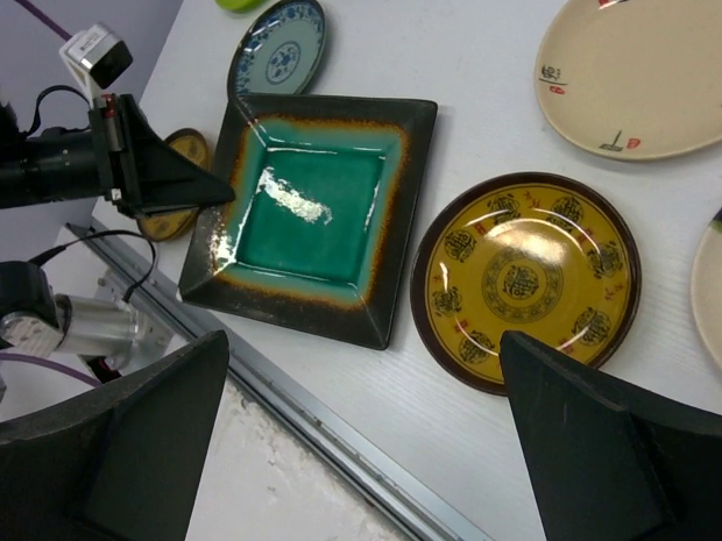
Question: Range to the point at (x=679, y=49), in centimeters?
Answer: ~28.2 centimeters

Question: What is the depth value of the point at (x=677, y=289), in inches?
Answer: ~10.1 inches

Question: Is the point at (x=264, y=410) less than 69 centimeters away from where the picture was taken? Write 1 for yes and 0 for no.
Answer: 1

